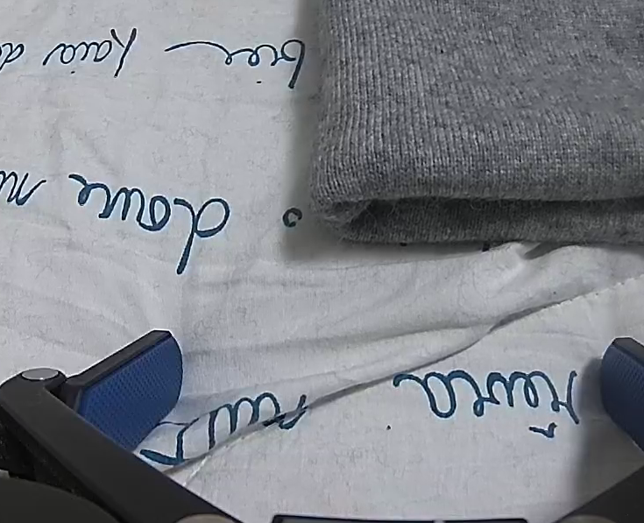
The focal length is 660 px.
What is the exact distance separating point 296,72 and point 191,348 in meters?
0.095

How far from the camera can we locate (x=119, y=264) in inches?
6.19

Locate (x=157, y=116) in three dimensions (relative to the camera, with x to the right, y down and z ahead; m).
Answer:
(-0.050, -0.042, 0.186)

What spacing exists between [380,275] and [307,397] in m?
0.033

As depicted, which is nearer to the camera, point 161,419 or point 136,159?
point 161,419

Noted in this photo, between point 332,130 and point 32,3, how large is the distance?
166mm

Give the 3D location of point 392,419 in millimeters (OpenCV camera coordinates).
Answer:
(14, 33, 134)

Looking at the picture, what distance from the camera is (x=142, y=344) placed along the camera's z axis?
124 mm

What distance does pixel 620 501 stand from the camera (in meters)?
0.065

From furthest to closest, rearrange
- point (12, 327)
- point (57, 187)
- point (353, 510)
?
point (57, 187), point (12, 327), point (353, 510)

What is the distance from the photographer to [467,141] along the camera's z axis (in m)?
0.137

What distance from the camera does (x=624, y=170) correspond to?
0.136 metres

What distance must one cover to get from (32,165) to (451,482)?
0.463 ft

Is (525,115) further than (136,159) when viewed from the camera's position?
No

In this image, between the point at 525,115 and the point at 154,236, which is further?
the point at 154,236

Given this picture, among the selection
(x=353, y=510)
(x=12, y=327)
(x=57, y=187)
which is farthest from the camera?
(x=57, y=187)

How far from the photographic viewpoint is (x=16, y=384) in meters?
0.092

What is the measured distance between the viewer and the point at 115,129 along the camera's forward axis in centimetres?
18.4

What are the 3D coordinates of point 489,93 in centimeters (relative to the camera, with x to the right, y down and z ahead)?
(4.1, -4.1, 15.1)

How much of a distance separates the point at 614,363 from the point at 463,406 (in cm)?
3.3

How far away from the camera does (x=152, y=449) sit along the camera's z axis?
131 mm

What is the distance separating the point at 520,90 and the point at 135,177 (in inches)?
4.11

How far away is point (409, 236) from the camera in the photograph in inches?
5.95
